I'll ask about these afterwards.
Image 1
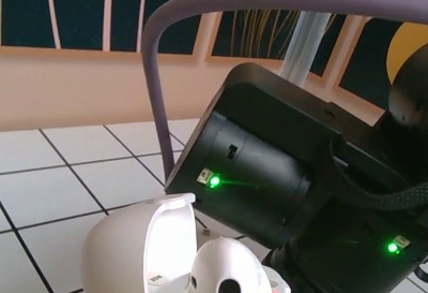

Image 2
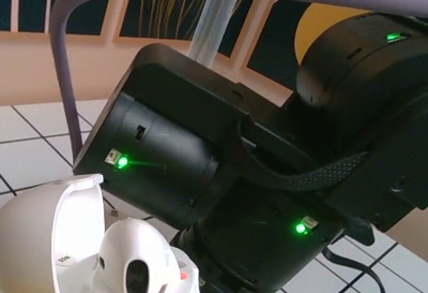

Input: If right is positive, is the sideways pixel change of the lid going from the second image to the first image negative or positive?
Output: positive
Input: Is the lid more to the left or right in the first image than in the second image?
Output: right
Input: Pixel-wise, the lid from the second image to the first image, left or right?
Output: right
